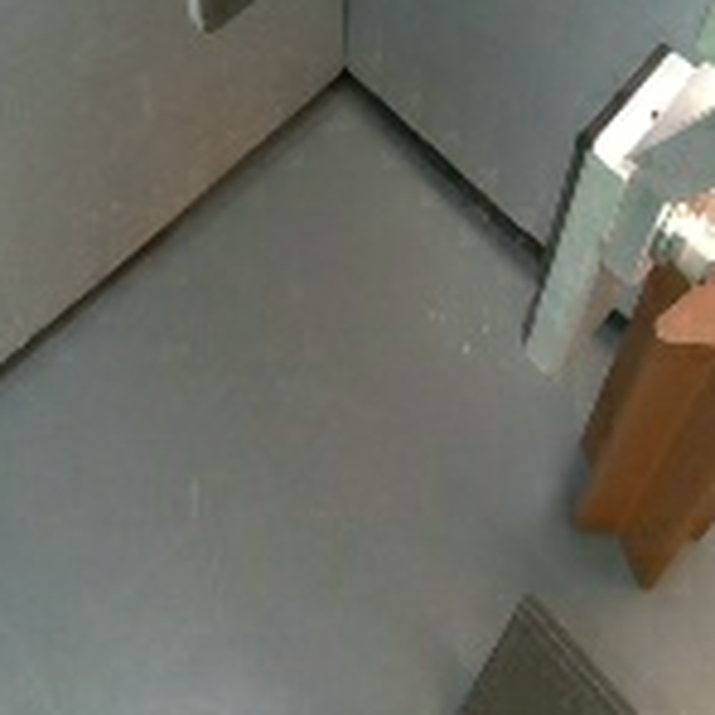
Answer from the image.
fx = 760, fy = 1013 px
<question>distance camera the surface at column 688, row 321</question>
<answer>226mm.</answer>
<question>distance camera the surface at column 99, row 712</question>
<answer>269mm.</answer>
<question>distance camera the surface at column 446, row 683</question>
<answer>279mm.</answer>
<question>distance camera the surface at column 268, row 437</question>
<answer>318mm.</answer>
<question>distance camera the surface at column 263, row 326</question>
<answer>342mm.</answer>
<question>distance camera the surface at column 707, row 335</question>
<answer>224mm.</answer>
